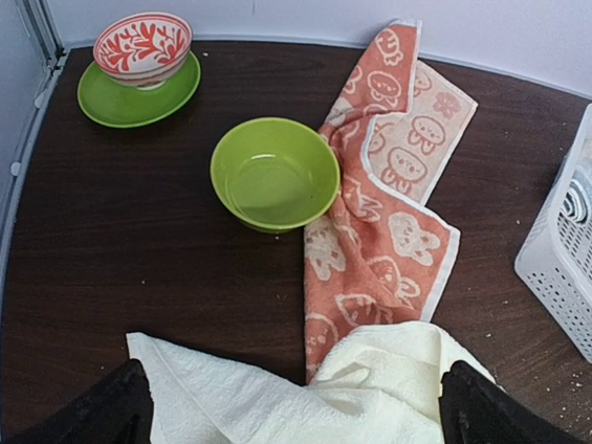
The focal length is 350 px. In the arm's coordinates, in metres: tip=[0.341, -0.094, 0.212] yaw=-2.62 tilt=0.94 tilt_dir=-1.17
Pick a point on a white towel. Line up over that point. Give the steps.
White towel: pixel (373, 392)
Where the gripper would land: (256, 382)
Error right in the image: about 0.094 m
Error up in the image: about -0.009 m
Image right, in the arm's axes = (cos(yaw), sin(yaw)) = (cos(-2.62), sin(-2.62)) = (-0.867, -0.498)
Image up, in the arm's axes = (-sin(yaw), cos(yaw)) = (0.498, -0.867)
Move = error right * image right + error up * image up = 0.094 * (-0.867, -0.498) + (-0.009) * (0.498, -0.867) = (-0.086, -0.039) m
Target = tip + move = (0.341, -0.094) + (-0.086, -0.039) = (0.255, -0.133) m
Length of the move = sqrt((-0.086)^2 + (-0.039)^2) = 0.094 m
Lined up to begin with (within 0.02 m)? 0.094 >= 0.02, so no
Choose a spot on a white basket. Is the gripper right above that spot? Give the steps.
White basket: pixel (567, 263)
Where the gripper would land: (256, 382)
Error right in the image: about 0.273 m
Error up in the image: about 0.080 m
Image right, in the arm's axes = (cos(yaw), sin(yaw)) = (cos(-2.62), sin(-2.62)) = (-0.867, -0.498)
Image up, in the arm's axes = (-sin(yaw), cos(yaw)) = (0.498, -0.867)
Move = error right * image right + error up * image up = 0.273 * (-0.867, -0.498) + 0.080 * (0.498, -0.867) = (-0.197, -0.205) m
Target = tip + move = (0.341, -0.094) + (-0.197, -0.205) = (0.144, -0.299) m
Length of the move = sqrt((-0.197)^2 + (-0.205)^2) = 0.284 m
Lined up (within 0.02 m)? 0.284 >= 0.02, so no
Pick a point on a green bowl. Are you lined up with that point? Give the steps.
Green bowl: pixel (273, 169)
Where the gripper would land: (256, 382)
Error right in the image: about 0.008 m
Error up in the image: about 0.198 m
Image right, in the arm's axes = (cos(yaw), sin(yaw)) = (cos(-2.62), sin(-2.62)) = (-0.867, -0.498)
Image up, in the arm's axes = (-sin(yaw), cos(yaw)) = (0.498, -0.867)
Move = error right * image right + error up * image up = 0.008 * (-0.867, -0.498) + 0.198 * (0.498, -0.867) = (0.092, -0.176) m
Target = tip + move = (0.341, -0.094) + (0.092, -0.176) = (0.433, -0.270) m
Length of the move = sqrt(0.092^2 + (-0.176)^2) = 0.199 m
Lined up (within 0.02 m)? 0.199 >= 0.02, so no
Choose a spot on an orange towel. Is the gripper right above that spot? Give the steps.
Orange towel: pixel (380, 254)
Where the gripper would land: (256, 382)
Error right in the image: about 0.112 m
Error up in the image: about 0.117 m
Image right, in the arm's axes = (cos(yaw), sin(yaw)) = (cos(-2.62), sin(-2.62)) = (-0.867, -0.498)
Image up, in the arm's axes = (-sin(yaw), cos(yaw)) = (0.498, -0.867)
Move = error right * image right + error up * image up = 0.112 * (-0.867, -0.498) + 0.117 * (0.498, -0.867) = (-0.039, -0.157) m
Target = tip + move = (0.341, -0.094) + (-0.039, -0.157) = (0.302, -0.251) m
Length of the move = sqrt((-0.039)^2 + (-0.157)^2) = 0.162 m
Lined up (within 0.02 m)? 0.162 >= 0.02, so no
